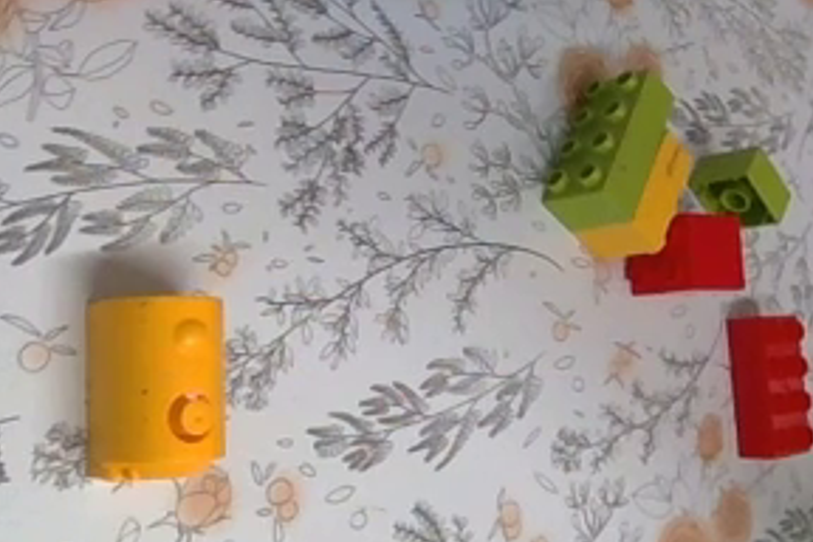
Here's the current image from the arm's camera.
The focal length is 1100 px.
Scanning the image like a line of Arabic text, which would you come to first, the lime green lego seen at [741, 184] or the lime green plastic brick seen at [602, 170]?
The lime green lego

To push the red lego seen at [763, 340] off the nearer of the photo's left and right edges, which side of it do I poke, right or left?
Left

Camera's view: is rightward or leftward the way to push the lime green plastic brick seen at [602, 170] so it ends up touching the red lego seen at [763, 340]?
Rightward

